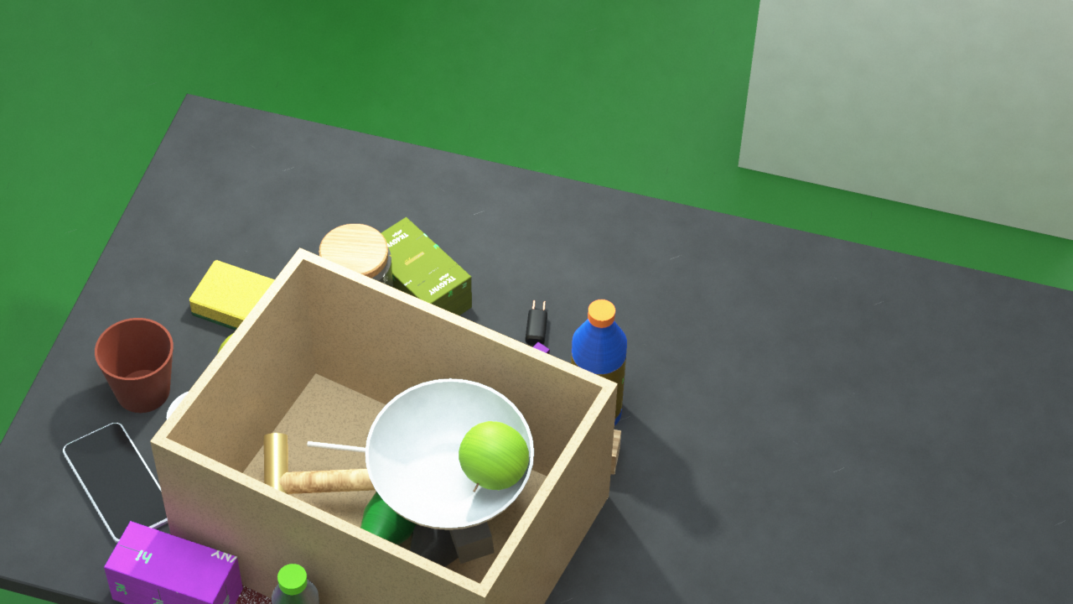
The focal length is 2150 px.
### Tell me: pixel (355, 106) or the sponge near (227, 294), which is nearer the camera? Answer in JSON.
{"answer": "sponge near (227, 294)"}

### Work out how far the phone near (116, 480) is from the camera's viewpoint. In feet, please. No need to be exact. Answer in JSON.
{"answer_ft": 8}

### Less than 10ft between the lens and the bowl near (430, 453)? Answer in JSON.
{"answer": true}

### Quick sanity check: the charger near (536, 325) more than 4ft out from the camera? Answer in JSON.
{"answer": true}

